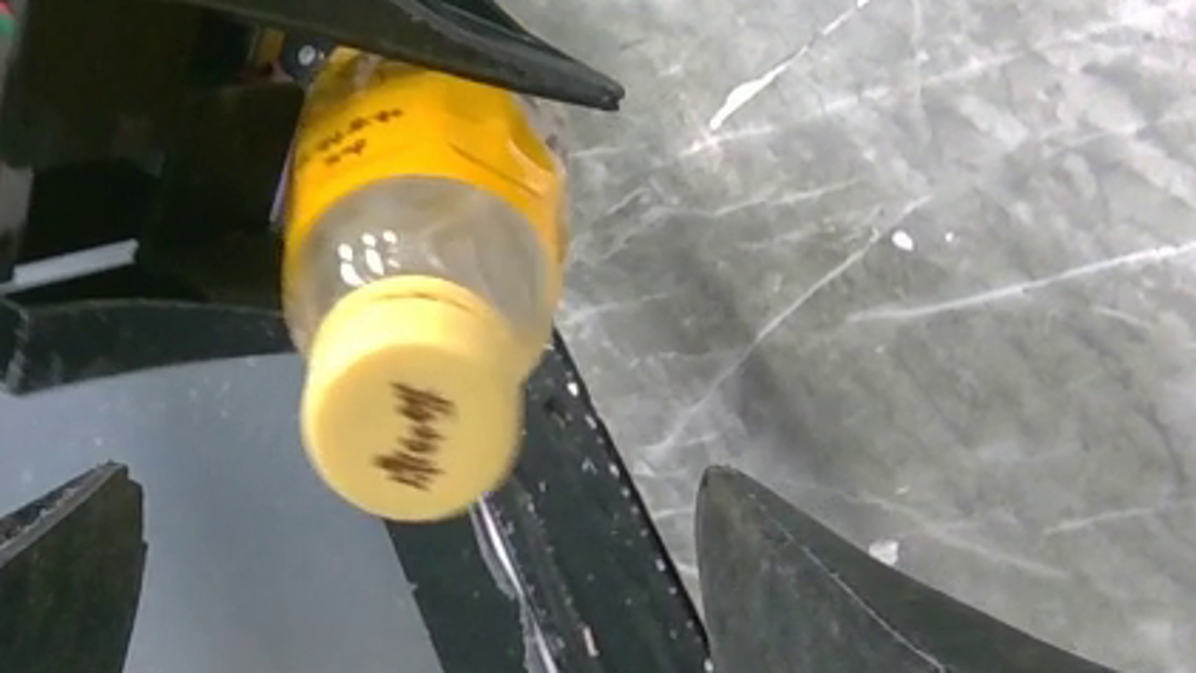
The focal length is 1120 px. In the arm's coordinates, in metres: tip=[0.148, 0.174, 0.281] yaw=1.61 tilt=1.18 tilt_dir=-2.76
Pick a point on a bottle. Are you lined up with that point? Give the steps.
Bottle: at (421, 183)
Going straight down, the gripper lands at: (440, 489)
Offset right in the picture: about -0.017 m
Offset up in the picture: about 0.051 m
Picture right, in the arm's axes = (cos(yaw), sin(yaw)) = (cos(1.61), sin(1.61)) = (-0.039, 0.999)
Picture up, in the arm's axes = (-sin(yaw), cos(yaw)) = (-0.999, -0.039)
Move = offset right * picture right + offset up * picture up = -0.017 * (-0.039, 0.999) + 0.051 * (-0.999, -0.039) = (-0.050, -0.019) m
Target = tip + move = (0.148, 0.174) + (-0.050, -0.019) = (0.098, 0.155) m
Distance to move = sqrt((-0.050)^2 + (-0.019)^2) = 0.053 m
Lined up (within 0.02 m)? 0.053 >= 0.02, so no
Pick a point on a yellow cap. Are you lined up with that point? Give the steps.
Yellow cap: at (410, 413)
Going straight down, the gripper lands at: (440, 489)
Offset right in the picture: about 0.000 m
Offset up in the picture: about 0.009 m
Picture right, in the arm's axes = (cos(yaw), sin(yaw)) = (cos(1.61), sin(1.61)) = (-0.039, 0.999)
Picture up, in the arm's axes = (-sin(yaw), cos(yaw)) = (-0.999, -0.039)
Move = offset right * picture right + offset up * picture up = 0.000 * (-0.039, 0.999) + 0.009 * (-0.999, -0.039) = (-0.009, 0.000) m
Target = tip + move = (0.148, 0.174) + (-0.009, 0.000) = (0.139, 0.174) m
Distance to move = sqrt((-0.009)^2 + 0.000^2) = 0.009 m
Lined up (within 0.02 m)? 0.009 < 0.02, so yes
